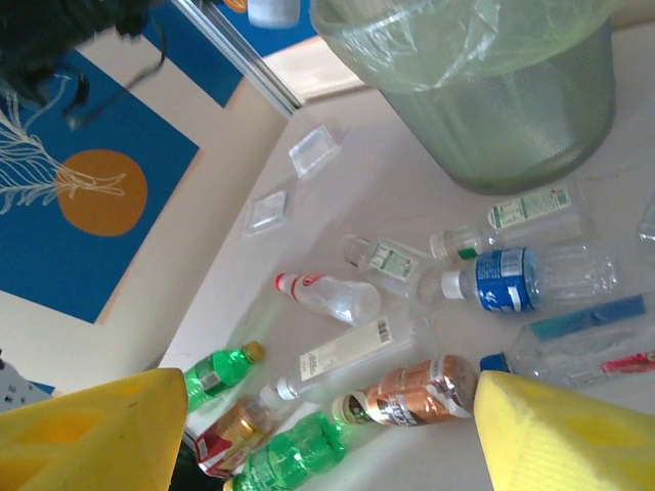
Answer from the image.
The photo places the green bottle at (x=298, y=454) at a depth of 43 cm.
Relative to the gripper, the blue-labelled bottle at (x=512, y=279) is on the right.
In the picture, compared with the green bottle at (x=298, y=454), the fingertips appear higher.
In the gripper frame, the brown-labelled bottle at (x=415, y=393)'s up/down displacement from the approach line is 22 cm down.
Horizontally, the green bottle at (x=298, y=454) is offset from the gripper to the left.
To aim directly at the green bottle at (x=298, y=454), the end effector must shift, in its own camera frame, down.
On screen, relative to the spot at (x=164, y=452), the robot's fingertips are higher.
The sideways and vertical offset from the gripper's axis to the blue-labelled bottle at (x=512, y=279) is 17 cm right and 13 cm down.
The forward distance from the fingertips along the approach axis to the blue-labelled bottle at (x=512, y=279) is 25 cm.
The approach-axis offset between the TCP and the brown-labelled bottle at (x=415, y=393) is 21 cm.
